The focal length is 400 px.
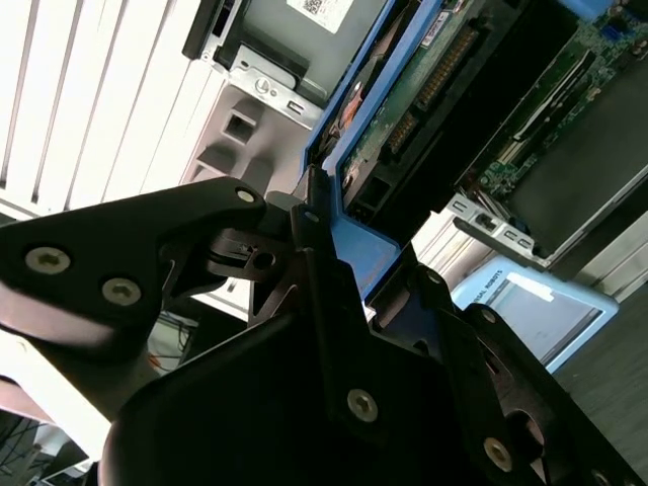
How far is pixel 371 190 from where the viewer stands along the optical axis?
0.442 feet

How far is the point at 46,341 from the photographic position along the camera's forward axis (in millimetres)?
65

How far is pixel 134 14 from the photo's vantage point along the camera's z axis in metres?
0.404

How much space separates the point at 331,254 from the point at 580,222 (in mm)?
315

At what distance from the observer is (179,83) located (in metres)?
0.437

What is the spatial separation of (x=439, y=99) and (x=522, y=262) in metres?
0.303

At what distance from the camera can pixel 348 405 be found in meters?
0.065

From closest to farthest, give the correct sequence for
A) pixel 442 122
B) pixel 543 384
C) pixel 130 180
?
pixel 543 384, pixel 442 122, pixel 130 180

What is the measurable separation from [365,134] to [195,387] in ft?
0.381

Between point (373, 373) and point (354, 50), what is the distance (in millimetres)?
256

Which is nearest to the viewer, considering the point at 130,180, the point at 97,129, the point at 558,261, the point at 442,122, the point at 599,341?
the point at 442,122

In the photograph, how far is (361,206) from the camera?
137 millimetres

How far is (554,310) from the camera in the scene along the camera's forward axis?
553 millimetres

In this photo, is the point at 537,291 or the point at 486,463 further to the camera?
the point at 537,291

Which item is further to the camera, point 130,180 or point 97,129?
point 130,180

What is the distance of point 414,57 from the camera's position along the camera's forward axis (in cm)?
13.7

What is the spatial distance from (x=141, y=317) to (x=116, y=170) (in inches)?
19.35

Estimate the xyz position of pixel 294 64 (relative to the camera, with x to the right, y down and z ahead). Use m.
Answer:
(-0.020, -0.123, 0.280)

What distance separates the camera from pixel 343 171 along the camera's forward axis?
0.157m

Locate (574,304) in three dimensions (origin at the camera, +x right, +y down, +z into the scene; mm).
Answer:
(346, 88, 547)

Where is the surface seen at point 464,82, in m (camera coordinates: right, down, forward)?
(0.042, -0.046, 0.117)

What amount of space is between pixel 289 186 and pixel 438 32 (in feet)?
1.213

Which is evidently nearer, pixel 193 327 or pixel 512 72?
pixel 512 72
